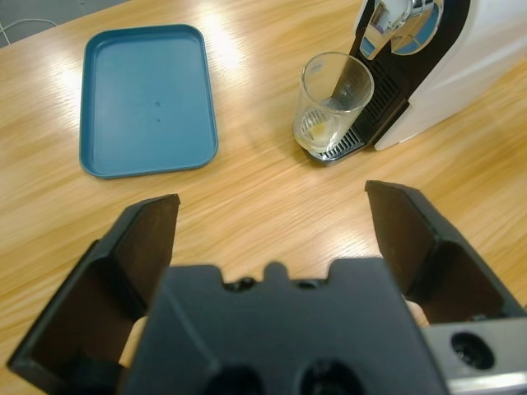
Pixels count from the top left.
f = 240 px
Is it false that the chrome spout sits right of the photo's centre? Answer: no
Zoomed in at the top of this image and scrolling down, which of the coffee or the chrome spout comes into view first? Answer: the chrome spout
